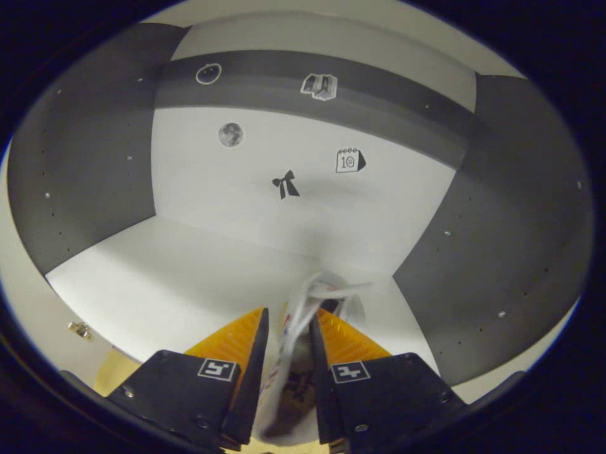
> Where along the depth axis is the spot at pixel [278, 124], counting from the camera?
Close to 0.232 m.
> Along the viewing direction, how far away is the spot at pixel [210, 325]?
Roughly 0.159 m from the viewpoint.
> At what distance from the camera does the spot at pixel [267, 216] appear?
It's roughly 0.310 m from the lens.
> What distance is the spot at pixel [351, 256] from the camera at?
It's 0.334 m away.
